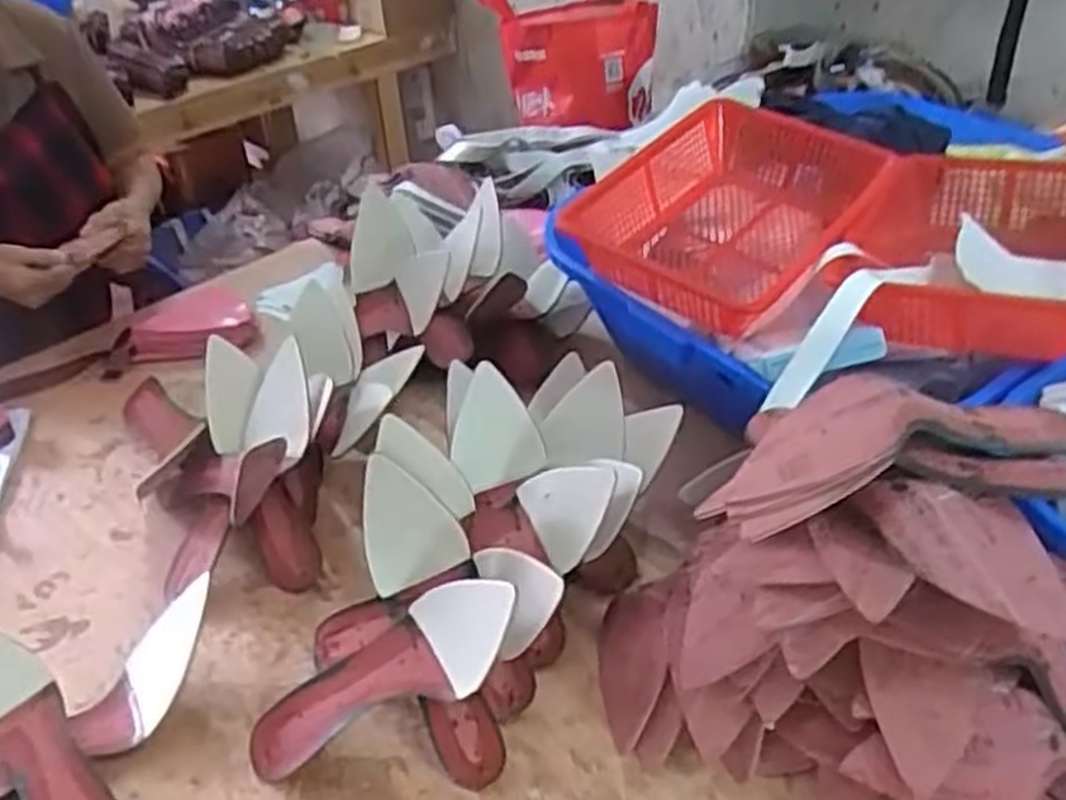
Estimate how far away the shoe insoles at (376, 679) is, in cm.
72.0
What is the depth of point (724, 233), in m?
0.93
